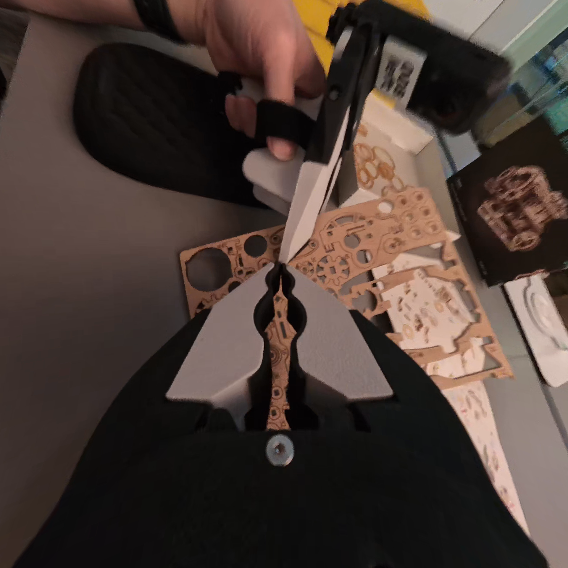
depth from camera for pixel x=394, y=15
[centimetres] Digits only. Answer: 15.4
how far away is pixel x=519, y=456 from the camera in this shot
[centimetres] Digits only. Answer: 26.7
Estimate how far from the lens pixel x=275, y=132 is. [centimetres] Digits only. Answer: 14.8
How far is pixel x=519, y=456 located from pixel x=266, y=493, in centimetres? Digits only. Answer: 38.0
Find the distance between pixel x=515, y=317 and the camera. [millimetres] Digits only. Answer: 375
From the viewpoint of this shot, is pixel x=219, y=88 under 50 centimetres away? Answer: Yes.
